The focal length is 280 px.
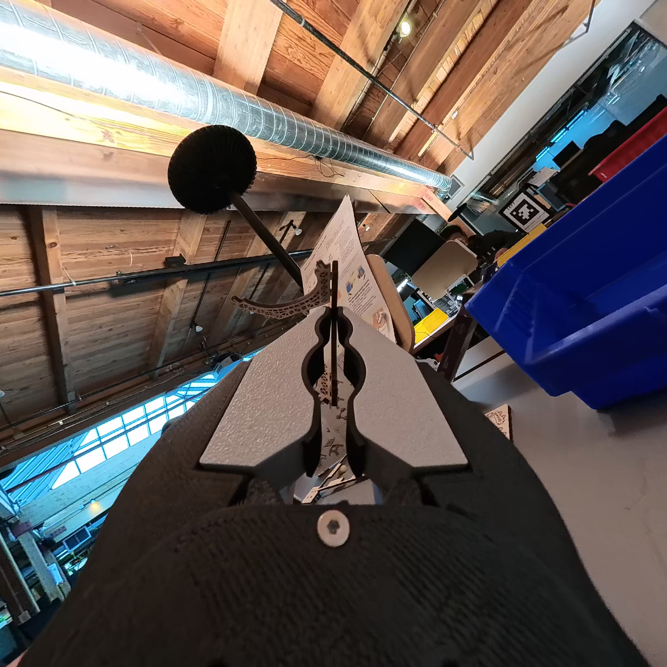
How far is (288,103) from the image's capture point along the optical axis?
2933mm

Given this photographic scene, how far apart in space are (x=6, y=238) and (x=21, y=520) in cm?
545.9

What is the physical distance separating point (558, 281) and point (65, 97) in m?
2.306

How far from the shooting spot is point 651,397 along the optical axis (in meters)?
0.157

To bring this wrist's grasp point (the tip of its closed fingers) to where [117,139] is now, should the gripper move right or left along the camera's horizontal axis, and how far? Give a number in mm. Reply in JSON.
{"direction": "left", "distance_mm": 1354}

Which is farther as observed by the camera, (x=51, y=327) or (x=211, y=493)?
(x=51, y=327)

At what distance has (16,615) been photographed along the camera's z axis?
9.960 ft

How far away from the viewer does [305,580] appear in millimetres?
44

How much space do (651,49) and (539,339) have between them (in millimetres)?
7981

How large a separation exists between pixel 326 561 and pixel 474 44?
618.9 centimetres

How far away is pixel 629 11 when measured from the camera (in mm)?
4379

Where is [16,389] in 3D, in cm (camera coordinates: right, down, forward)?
(-415.7, 73.7, 367.4)

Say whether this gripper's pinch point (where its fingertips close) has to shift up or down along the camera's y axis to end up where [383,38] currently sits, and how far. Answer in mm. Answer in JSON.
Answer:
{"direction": "up", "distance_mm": 2762}

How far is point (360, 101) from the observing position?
3.588 meters

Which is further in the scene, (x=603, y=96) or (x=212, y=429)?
(x=603, y=96)

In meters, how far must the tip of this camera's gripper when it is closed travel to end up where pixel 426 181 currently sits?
5.695

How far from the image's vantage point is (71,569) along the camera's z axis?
477.3 cm

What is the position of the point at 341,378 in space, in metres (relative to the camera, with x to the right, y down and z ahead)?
(0.015, 0.087, 0.548)

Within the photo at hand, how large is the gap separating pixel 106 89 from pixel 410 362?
2104mm

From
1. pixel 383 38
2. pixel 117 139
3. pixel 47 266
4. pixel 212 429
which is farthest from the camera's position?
pixel 383 38

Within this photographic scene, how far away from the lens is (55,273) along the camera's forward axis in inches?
97.77

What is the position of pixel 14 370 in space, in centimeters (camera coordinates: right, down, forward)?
(-386.6, 44.4, 339.0)

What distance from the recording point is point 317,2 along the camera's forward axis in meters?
2.385

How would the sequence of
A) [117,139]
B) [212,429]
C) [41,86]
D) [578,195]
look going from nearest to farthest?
[212,429] < [41,86] < [117,139] < [578,195]

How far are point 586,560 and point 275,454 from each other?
0.138 meters

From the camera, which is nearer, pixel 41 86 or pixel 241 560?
pixel 241 560

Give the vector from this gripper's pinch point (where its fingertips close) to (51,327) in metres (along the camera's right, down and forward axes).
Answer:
(-3.130, -0.057, 2.950)
